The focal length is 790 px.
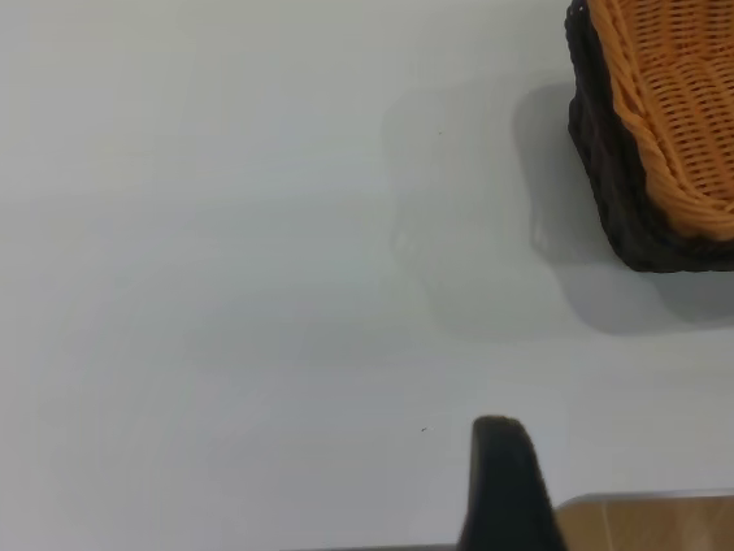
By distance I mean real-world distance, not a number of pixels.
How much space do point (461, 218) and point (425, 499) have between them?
0.189m

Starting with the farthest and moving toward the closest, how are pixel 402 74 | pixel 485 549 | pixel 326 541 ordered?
pixel 402 74 → pixel 326 541 → pixel 485 549

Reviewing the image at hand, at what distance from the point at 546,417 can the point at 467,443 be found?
5.2 cm

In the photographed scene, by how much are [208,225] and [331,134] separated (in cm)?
11.0

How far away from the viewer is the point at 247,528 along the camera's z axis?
444mm

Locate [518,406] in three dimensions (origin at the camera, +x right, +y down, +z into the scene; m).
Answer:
(0.092, 0.080, 0.483)

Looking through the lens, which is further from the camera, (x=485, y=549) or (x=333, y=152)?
(x=333, y=152)

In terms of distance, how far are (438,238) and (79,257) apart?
231 millimetres

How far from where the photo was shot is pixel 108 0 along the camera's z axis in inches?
23.82

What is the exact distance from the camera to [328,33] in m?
0.603

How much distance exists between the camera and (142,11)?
60.3 centimetres

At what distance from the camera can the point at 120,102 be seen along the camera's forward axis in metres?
0.565

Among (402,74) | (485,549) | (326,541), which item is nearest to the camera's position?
(485,549)

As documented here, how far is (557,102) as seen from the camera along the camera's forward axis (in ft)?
1.917

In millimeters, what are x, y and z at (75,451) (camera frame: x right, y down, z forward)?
(-166, 101, 458)

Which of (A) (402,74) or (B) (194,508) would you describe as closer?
(B) (194,508)

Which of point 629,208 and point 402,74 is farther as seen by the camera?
point 402,74

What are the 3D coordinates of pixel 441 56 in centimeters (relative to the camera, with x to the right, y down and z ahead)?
(5.5, -16.3, 59.8)

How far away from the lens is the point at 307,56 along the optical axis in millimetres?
592

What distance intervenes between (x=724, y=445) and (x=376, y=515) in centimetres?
21.3

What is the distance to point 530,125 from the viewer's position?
0.574 m

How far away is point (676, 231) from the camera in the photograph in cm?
45.0
